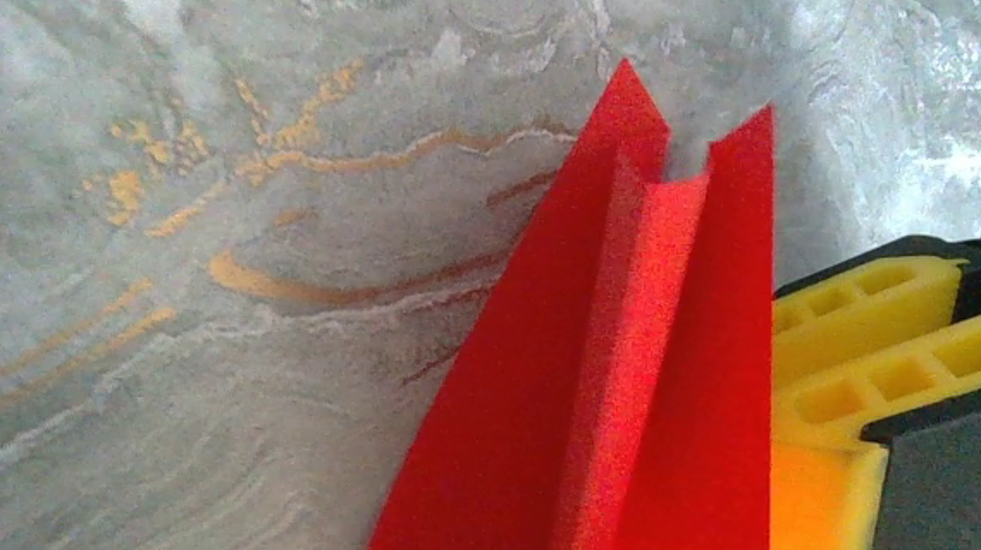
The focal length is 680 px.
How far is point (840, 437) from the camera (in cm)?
10.3
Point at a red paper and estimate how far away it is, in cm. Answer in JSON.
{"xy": [518, 468], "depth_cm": 9.5}
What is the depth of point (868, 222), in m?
0.204
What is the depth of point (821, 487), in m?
0.104
